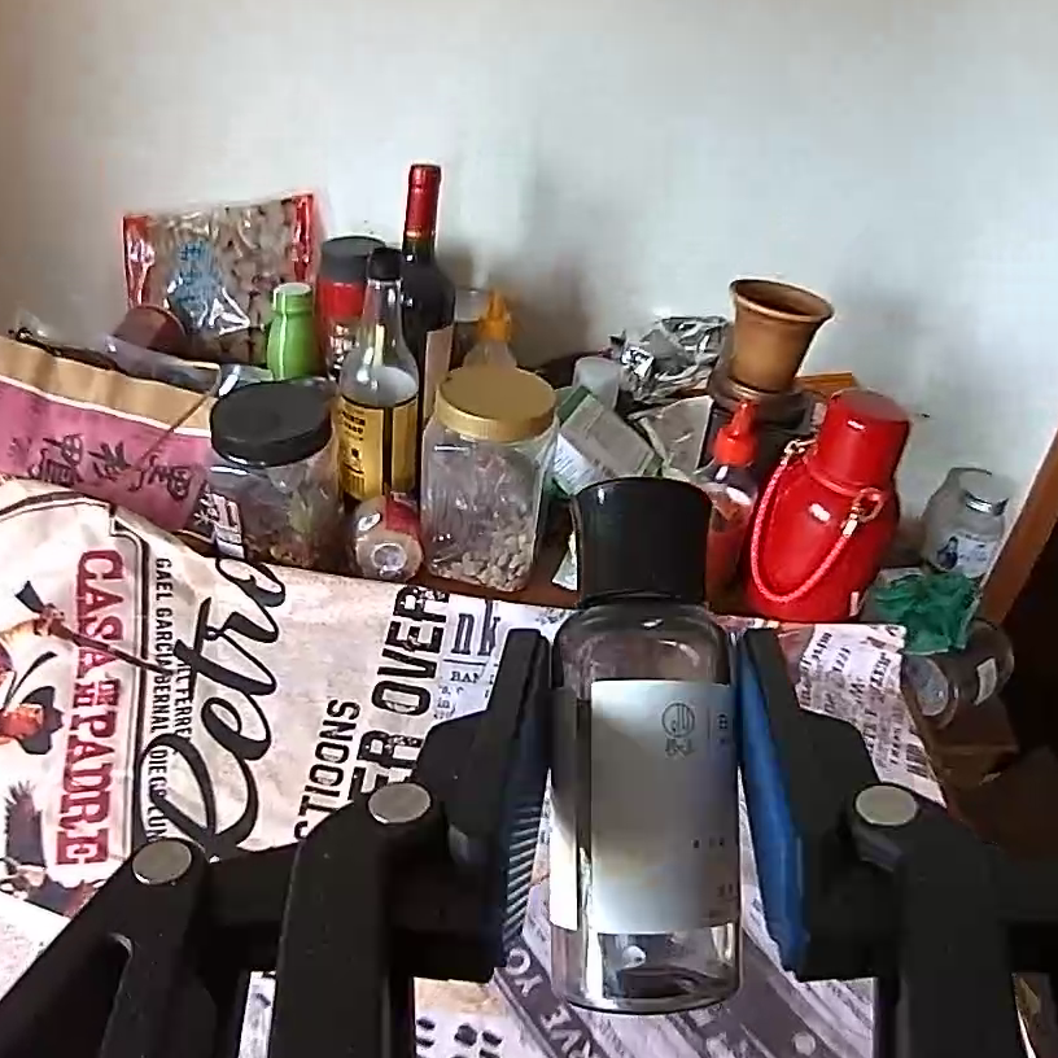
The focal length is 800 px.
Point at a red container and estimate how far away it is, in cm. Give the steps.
Pixel: (827, 511)
Endpoints: (769, 480), (893, 537)
Apparent span = √((893 - 769)² + (537 - 480)²) = 136 px
Actual span ≈ 10.5 cm
Depth = focal length × actual span / apparent span = 800 × 10.5 / 136 = 61.8 cm
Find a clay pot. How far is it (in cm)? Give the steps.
Pixel: (777, 318)
Endpoints: (731, 335), (813, 335)
Apparent span = 813 - 731 = 82 px
Actual span ≈ 6.5 cm
Depth = focal length × actual span / apparent span = 800 × 6.5 / 82 = 63.4 cm
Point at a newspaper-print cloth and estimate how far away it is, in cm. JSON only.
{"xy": [108, 686], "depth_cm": 44.7}
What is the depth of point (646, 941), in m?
0.101
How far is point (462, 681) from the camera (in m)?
0.535
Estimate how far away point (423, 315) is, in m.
0.645
